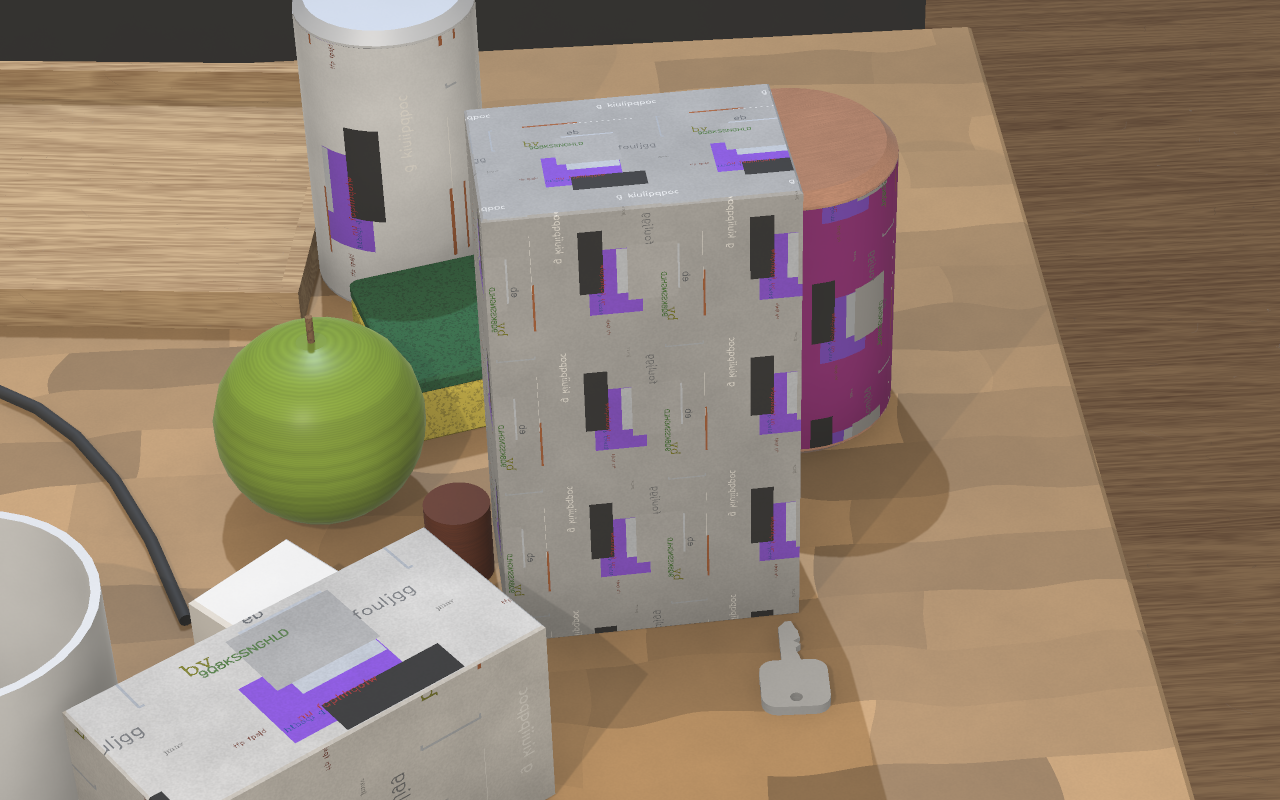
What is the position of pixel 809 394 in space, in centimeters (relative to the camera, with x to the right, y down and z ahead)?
(5.9, -0.2, 103.3)

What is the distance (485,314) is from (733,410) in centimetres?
8.4

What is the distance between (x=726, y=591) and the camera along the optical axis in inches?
38.37

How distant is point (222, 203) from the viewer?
118.5 cm

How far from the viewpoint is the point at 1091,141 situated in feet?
9.678

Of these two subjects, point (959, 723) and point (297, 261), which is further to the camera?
point (297, 261)

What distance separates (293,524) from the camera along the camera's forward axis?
102.8 cm

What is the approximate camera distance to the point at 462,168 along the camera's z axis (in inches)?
43.25

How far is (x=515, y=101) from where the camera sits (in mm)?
1247

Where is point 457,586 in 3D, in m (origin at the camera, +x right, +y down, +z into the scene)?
(-0.055, 0.056, 0.893)

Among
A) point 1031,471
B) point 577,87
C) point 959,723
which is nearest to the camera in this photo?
point 959,723

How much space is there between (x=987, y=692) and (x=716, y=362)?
14.0 centimetres

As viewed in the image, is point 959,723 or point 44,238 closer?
point 959,723

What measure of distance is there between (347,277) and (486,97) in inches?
6.29

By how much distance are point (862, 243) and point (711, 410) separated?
107mm

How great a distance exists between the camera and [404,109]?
107.0 centimetres

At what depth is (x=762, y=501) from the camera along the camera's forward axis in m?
0.954
